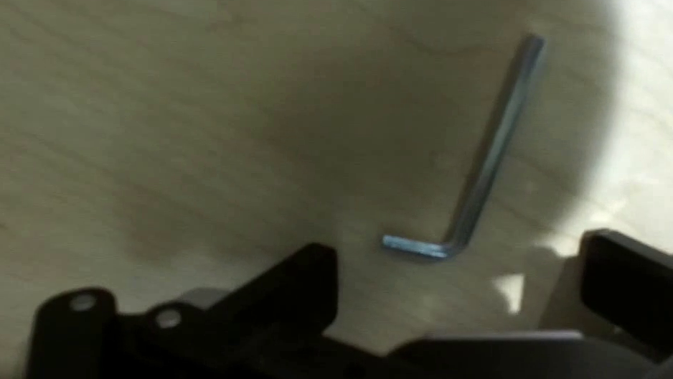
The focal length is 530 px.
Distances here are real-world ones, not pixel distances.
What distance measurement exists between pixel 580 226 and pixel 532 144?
2.8 cm

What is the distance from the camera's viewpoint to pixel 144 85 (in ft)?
0.380

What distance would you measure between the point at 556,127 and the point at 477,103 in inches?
0.82

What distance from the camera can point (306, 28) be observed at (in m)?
0.113

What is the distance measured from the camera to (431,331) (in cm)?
14.8

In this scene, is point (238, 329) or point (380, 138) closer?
point (238, 329)

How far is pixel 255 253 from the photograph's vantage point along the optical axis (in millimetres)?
135

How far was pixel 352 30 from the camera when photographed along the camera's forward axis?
0.113m

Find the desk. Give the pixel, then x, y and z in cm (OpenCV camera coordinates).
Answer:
(134,87), at (-4.4, -2.2, 11.6)

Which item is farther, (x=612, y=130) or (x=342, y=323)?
(x=612, y=130)

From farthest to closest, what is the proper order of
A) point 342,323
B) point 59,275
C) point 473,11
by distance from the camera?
point 59,275
point 473,11
point 342,323

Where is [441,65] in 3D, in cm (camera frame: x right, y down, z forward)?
(2.4, -2.8, 11.8)

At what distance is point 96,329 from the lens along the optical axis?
0.320 ft

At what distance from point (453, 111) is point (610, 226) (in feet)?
0.186

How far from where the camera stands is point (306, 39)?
11.4 cm

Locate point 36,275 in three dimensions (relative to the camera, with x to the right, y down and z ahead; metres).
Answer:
(-0.074, 0.021, 0.133)

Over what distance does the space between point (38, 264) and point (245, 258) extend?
0.050 meters

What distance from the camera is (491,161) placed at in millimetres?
126
